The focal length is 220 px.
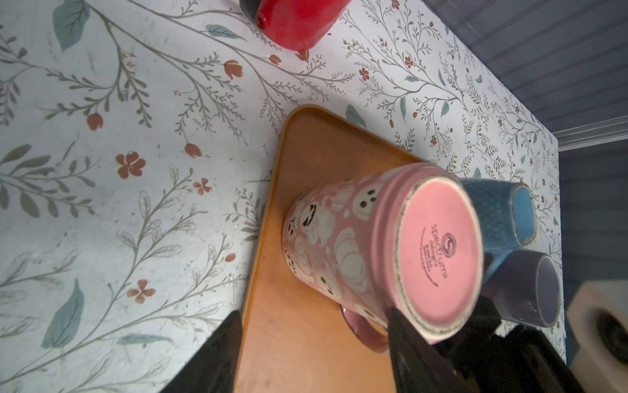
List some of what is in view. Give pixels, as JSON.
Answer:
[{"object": "handle", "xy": [365, 335]}]

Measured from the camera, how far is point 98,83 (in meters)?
0.14

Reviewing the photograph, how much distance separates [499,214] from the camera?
0.18 m

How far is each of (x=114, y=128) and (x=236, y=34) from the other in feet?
0.39

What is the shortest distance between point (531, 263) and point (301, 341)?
259mm

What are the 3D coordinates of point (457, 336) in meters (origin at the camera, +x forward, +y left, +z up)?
(0.172, -0.112, -0.102)

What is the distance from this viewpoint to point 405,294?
3.85 inches

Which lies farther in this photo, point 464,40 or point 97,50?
point 464,40

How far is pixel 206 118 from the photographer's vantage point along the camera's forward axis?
174 millimetres

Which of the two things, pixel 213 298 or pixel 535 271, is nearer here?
pixel 213 298

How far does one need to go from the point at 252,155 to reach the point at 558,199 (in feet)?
2.46

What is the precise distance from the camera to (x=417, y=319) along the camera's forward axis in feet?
0.33

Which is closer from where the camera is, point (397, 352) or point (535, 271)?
point (397, 352)

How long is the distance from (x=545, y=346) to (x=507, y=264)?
0.13 metres

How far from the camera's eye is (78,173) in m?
0.14

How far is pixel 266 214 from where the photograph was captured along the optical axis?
177 mm

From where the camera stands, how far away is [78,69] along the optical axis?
139 mm

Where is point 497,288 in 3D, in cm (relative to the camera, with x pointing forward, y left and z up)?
(25.4, -21.2, -9.9)
